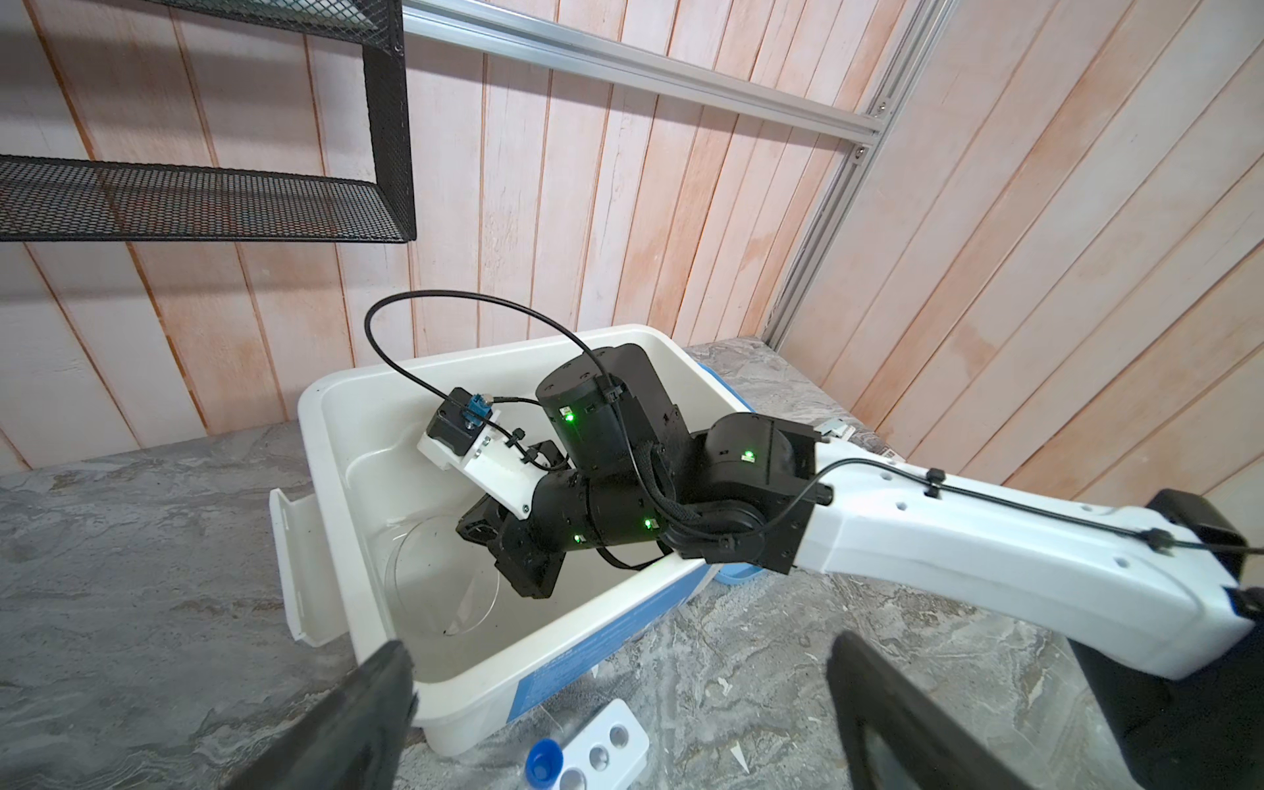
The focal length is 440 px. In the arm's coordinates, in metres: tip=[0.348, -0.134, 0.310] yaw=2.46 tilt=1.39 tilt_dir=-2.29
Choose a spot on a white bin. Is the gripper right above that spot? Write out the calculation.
White bin: at (328, 410)
Going straight down, the gripper lands: below the picture
Error right in the picture ~ -0.174 m
Error up in the picture ~ 0.199 m
Picture right, in the arm's axes = (cos(yaw), sin(yaw)) = (cos(2.46), sin(2.46)) = (-0.777, 0.630)
Picture up, in the arm's axes = (-sin(yaw), cos(yaw)) = (-0.630, -0.777)
Move = error right * picture right + error up * picture up = -0.174 * (-0.777, 0.630) + 0.199 * (-0.630, -0.777) = (0.010, -0.264) m
New position = tip + move = (0.348, -0.134) + (0.010, -0.264) = (0.358, -0.398) m
Length of the move = sqrt(0.010**2 + (-0.264)**2) = 0.264 m
Lined up (within 0.02 m)? 0.264 >= 0.02, so no
